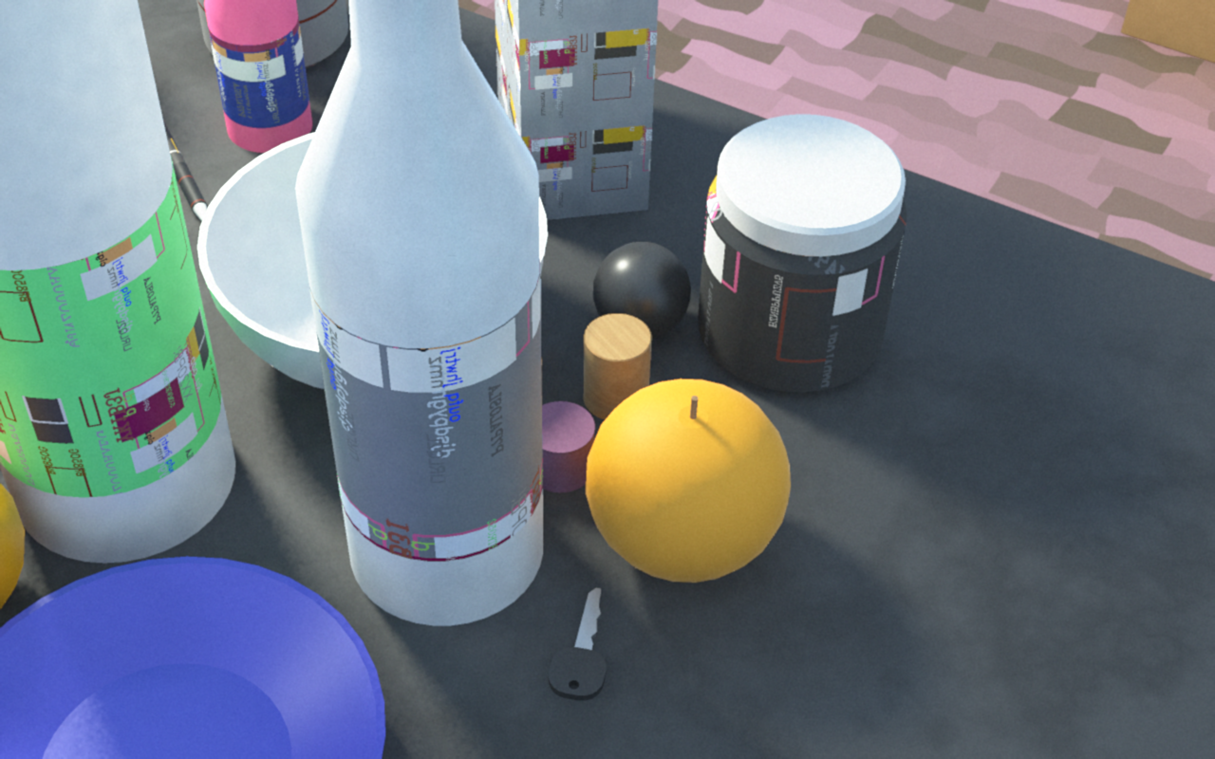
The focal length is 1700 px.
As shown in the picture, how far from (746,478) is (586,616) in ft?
0.28

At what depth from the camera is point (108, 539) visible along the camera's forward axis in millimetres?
649

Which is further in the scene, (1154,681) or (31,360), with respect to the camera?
(1154,681)

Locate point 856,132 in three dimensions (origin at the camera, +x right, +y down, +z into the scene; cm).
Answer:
(10.3, -10.2, 70.2)

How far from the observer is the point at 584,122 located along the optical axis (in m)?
0.76

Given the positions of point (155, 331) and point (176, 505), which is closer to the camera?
point (155, 331)

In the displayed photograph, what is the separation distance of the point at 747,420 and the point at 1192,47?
6.328 ft

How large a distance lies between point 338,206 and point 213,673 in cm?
20.6

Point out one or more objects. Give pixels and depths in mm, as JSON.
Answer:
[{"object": "jar", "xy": [801, 252], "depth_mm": 668}, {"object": "cylinder", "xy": [566, 445], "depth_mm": 673}]

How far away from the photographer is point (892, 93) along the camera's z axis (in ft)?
7.47

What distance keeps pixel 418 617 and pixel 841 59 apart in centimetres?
181.3

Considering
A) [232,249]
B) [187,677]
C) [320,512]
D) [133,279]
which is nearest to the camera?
[133,279]

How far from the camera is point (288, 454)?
2.294 feet

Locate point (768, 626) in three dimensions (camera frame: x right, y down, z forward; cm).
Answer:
(6.1, 9.4, 64.5)

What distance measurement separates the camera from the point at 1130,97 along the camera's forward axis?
228.3 centimetres

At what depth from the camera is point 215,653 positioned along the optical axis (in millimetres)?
624

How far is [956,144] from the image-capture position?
2.21 m

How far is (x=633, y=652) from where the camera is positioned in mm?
636
